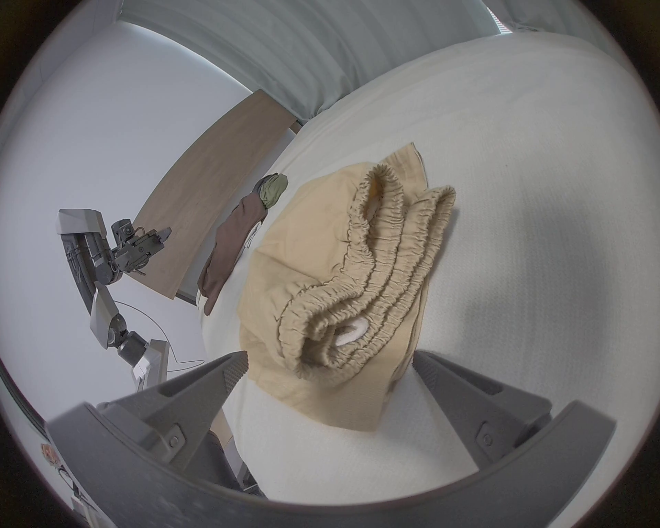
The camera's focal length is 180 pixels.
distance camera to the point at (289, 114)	1098 mm.
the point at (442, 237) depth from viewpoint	113 mm.
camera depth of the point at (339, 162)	299 mm.
